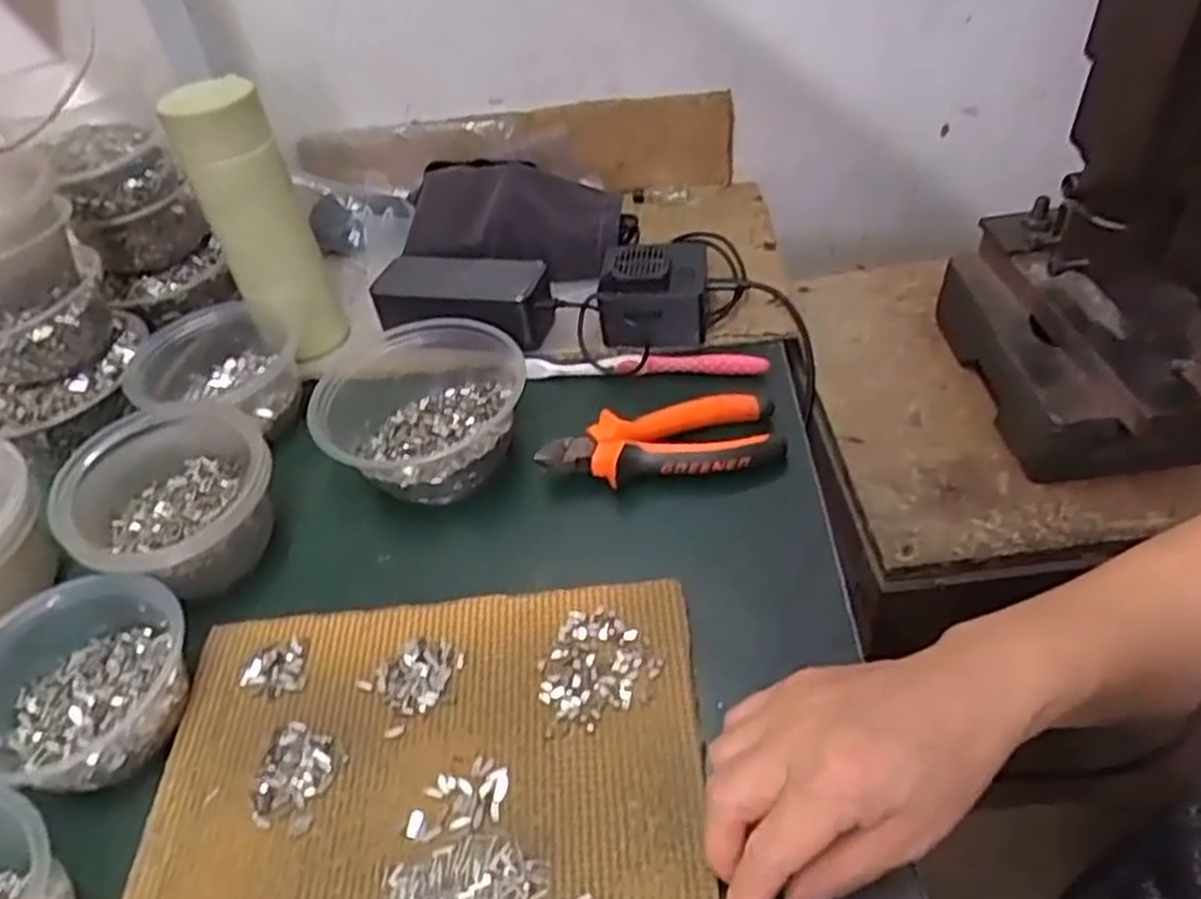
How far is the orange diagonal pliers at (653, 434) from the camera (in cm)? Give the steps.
Edge pixels: (537, 452), (767, 417)
Physical span across the line of sight ≈ 15.0 cm
Span in pixels = √((767 − 537)² + (452 − 417)²) = 233 px
Focal length ≈ 820 px
Depth = focal length × physical span / span in pixels = 820 × 15.0 / 233 = 52.8 cm
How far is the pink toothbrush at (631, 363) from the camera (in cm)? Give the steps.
Edge pixels: (525, 368), (770, 363)
Physical span across the line of sight ≈ 17.7 cm
Span in pixels = √((770 − 525)² + (368 − 363)²) = 245 px
Depth = focal length × physical span / span in pixels = 820 × 17.7 / 245 = 59.2 cm
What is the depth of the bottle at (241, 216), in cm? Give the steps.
Edge pixels: (199, 81), (315, 359)
Physical span across the line of sight ≈ 22.2 cm
Span in pixels = √((315 − 199)² + (359 − 81)²) = 301 px
Depth = focal length × physical span / span in pixels = 820 × 22.2 / 301 = 60.5 cm
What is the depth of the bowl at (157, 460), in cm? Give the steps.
Edge pixels: (47, 507), (274, 507)
Physical span across the line of sight ≈ 13.8 cm
Span in pixels = 274 − 47 = 227 px
Depth = focal length × physical span / span in pixels = 820 × 13.8 / 227 = 49.9 cm
